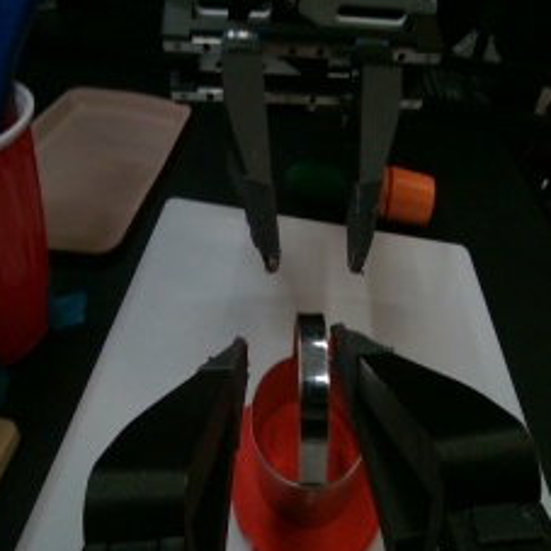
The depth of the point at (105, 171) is 376mm.
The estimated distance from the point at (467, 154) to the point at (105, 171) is 408mm.
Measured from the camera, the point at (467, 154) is 455mm away.
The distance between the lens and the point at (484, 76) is 588mm.
